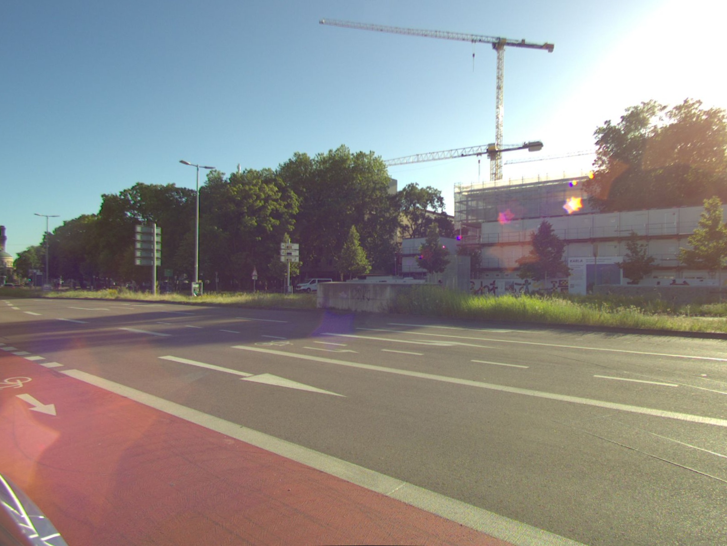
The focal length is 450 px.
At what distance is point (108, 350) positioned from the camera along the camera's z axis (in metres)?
9.89

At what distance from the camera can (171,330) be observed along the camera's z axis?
44.6 feet

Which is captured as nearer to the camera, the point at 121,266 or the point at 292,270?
the point at 292,270

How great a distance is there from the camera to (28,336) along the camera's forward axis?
1262 centimetres

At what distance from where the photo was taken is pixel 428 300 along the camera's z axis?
15429mm

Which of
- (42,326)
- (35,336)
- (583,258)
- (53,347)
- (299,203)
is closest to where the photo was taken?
(53,347)

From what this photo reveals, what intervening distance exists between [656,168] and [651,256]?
12.3 m

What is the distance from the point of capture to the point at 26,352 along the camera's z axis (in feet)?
31.9

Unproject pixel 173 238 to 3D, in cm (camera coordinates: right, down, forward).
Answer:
(-3120, -548, 7511)

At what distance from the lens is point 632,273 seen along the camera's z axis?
4045 cm

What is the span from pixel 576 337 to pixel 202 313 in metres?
15.4

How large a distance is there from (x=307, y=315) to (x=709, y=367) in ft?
43.7

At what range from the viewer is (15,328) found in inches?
582

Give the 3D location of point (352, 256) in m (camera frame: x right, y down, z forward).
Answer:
(-0.95, -1.43, 40.70)

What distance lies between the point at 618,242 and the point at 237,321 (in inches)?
1635

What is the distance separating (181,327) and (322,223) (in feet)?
202

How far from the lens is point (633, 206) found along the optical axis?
50497 millimetres

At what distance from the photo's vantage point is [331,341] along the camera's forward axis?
10571 mm

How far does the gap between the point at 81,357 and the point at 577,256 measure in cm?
4729

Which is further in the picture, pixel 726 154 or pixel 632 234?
pixel 726 154

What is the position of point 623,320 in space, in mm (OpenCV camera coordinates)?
(6623, 1178, 11423)

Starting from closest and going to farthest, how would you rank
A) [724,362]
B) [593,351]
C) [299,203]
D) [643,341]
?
[724,362] < [593,351] < [643,341] < [299,203]

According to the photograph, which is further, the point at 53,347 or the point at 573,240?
the point at 573,240
